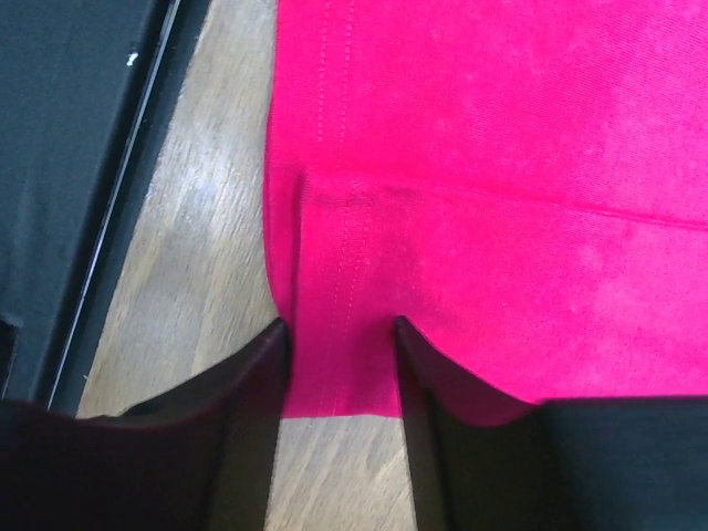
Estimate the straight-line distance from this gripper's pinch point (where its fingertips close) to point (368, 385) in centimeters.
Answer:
2.6

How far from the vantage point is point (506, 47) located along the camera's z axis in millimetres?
132

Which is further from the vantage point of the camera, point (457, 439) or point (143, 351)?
point (143, 351)

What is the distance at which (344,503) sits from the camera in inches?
6.95

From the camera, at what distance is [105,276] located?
0.476 feet

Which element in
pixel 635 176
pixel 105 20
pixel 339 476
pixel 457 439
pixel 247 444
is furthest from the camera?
pixel 339 476

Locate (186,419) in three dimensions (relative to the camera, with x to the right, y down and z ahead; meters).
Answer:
(-0.026, 0.023, 0.065)

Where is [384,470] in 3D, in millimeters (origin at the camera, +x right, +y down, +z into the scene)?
(11, 82, 174)

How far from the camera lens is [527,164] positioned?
142mm

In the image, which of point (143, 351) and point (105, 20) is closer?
point (105, 20)

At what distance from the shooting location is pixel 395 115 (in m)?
0.133

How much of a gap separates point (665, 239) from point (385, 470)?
137 mm

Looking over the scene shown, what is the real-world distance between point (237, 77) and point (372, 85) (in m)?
0.041

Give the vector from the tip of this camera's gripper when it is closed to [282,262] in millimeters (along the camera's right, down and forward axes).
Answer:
(-18, -21, -7)

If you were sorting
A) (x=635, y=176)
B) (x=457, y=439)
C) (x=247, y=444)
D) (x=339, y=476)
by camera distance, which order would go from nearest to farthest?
(x=457, y=439)
(x=247, y=444)
(x=635, y=176)
(x=339, y=476)

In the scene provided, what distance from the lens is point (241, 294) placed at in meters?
0.148

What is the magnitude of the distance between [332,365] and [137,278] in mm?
72

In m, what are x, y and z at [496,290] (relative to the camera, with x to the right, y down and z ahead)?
(0.049, 0.008, 0.152)

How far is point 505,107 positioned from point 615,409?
123 millimetres

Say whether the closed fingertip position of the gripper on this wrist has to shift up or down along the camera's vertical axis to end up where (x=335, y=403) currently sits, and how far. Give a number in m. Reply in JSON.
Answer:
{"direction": "down", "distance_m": 0.029}

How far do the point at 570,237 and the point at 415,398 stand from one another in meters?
0.099

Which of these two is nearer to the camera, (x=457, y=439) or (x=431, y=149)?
(x=457, y=439)

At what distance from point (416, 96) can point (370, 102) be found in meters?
0.014

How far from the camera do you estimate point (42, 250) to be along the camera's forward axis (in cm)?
13.9

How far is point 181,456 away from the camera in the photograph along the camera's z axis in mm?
56

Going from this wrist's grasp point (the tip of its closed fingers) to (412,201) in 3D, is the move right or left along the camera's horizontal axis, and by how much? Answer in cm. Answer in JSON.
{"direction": "right", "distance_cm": 2.4}

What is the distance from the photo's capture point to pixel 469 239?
0.146 m
